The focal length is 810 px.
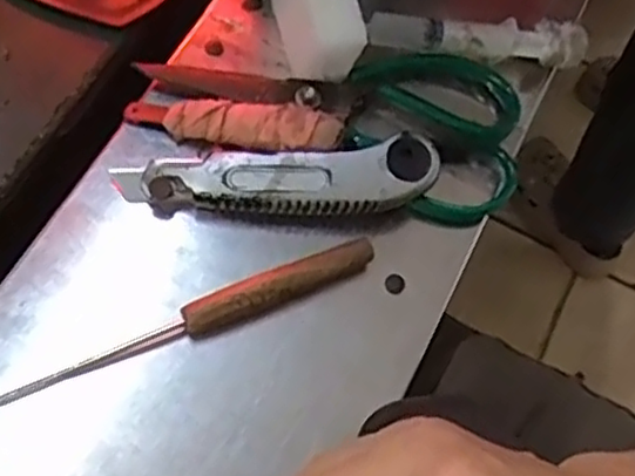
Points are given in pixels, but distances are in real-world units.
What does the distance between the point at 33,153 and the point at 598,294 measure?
3.840ft

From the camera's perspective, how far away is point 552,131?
154.4cm

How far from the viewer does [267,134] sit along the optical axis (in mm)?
417

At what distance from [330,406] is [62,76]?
0.24 m

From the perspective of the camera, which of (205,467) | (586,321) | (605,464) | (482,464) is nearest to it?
(482,464)

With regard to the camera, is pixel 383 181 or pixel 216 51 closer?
pixel 383 181

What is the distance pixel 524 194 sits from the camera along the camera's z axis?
53.78 inches

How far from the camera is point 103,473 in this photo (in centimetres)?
35.6

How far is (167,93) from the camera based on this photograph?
1.470ft

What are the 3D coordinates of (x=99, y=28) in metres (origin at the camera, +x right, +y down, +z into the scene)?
(-0.131, -0.126, 0.479)

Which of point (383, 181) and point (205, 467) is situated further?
point (383, 181)

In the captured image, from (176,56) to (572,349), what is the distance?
1.19 metres

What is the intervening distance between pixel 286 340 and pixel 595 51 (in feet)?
4.66

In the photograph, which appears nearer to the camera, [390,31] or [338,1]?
[338,1]

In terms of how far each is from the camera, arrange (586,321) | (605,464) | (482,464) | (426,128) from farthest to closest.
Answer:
(586,321)
(426,128)
(605,464)
(482,464)

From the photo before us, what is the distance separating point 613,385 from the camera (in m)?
1.49

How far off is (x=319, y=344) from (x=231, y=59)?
179mm

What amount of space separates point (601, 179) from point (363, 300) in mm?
1192

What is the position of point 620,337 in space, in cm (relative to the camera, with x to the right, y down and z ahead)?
(52.8, 17.3, 144.0)

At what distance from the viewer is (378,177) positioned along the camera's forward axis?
41.4 centimetres

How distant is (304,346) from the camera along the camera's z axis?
0.40m

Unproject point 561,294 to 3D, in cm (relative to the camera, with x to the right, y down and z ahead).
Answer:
(41.9, 9.8, 141.2)

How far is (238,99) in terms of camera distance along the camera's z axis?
441 mm
